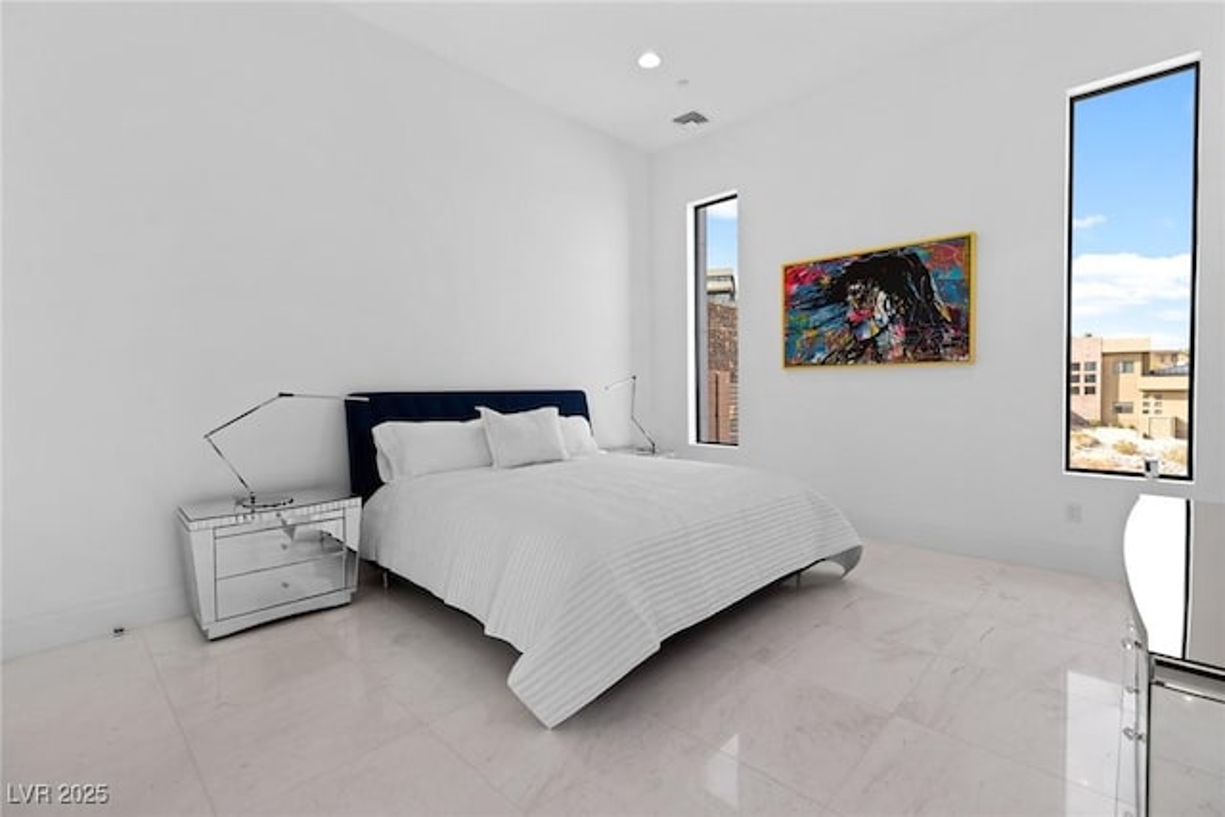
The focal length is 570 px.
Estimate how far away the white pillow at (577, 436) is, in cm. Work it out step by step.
Edges: (571, 415), (585, 455)
Real size: about 30.4 cm
Apparent size = sqrt((585 - 571)^2 + (455 - 415)^2) = 42 px
Distance from the camera = focal length * real size / apparent size = 570 * 30.4 / 42 = 412.6 cm
